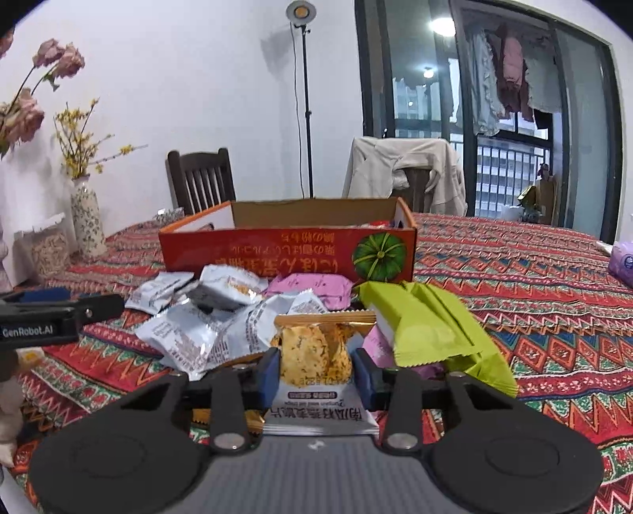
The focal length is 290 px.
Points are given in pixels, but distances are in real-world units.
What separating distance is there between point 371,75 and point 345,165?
74.1 centimetres

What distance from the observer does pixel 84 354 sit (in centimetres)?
22.2

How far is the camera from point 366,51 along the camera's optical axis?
1598 mm

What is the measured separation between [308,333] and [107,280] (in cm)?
42.9

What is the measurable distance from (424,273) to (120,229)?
845 millimetres

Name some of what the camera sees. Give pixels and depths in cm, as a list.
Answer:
- white packets (190, 336): 22.2 cm
- table (514, 276): 33.9 cm
- box (285, 248): 32.8 cm

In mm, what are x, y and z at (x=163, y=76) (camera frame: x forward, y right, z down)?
(768, -566, -769)

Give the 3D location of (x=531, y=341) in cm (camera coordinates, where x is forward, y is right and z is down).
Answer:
(21.5, 19.6, 5.1)

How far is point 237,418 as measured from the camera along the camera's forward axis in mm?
65

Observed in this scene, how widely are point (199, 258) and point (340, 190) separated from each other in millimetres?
1705

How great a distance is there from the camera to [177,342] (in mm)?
215

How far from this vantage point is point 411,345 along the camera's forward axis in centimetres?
16.2

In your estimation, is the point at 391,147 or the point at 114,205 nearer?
the point at 114,205

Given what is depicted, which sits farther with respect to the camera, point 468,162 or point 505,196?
point 505,196

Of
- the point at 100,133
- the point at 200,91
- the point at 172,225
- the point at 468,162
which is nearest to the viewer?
the point at 172,225

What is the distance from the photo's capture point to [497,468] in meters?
0.041

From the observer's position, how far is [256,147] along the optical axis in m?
1.582

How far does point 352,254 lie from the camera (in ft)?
1.040
